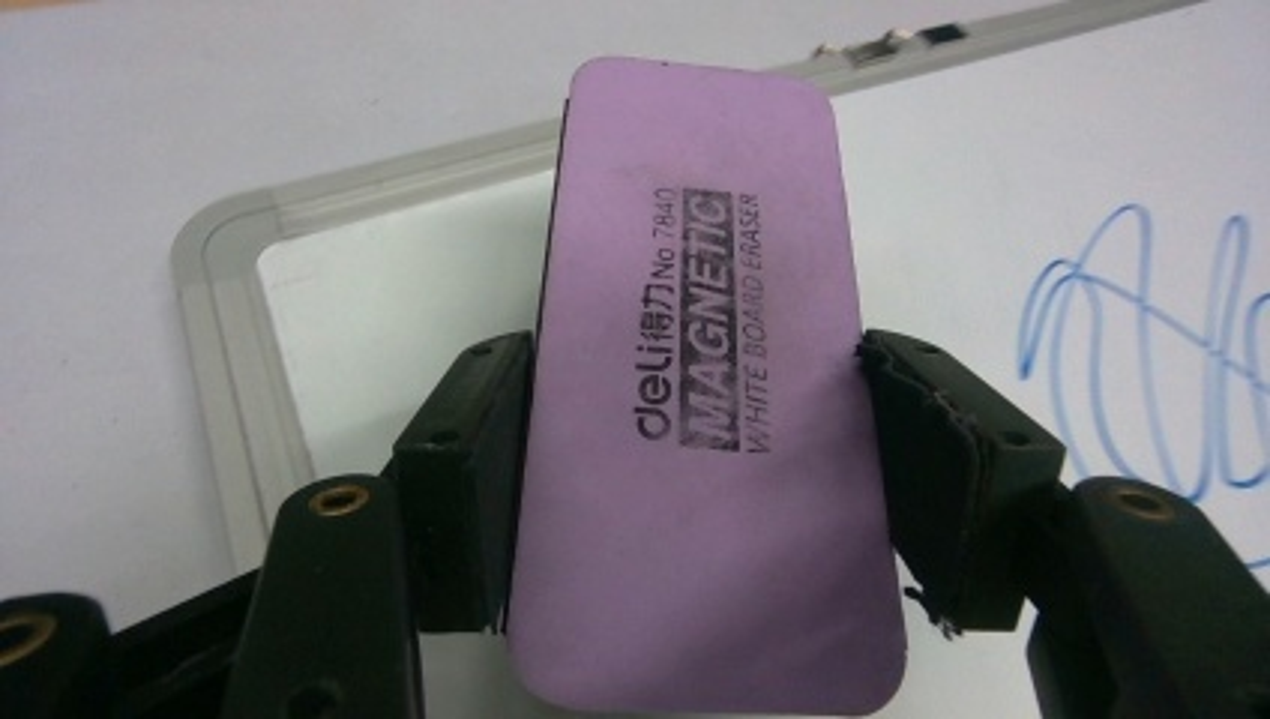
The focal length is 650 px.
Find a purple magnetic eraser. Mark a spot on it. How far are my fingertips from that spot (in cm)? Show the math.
Where the fingertips would meet: at (694, 397), depth ≈ 11.2 cm
Purple magnetic eraser: at (708, 588), depth ≈ 7.4 cm
Ahead = object depth - fingertip depth = 7.4 - 11.2 = -3.8 cm
Right of the fingertips ≈ -0.2 cm
Down from the fingertips ≈ 2.0 cm
Distance = √(ahead² + right² + down²) = √((-3.8)² + (-0.2)² + 2.0²) = 4.3 cm
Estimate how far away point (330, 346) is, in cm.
14.7
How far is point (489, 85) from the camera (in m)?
0.21
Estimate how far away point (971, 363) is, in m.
0.16
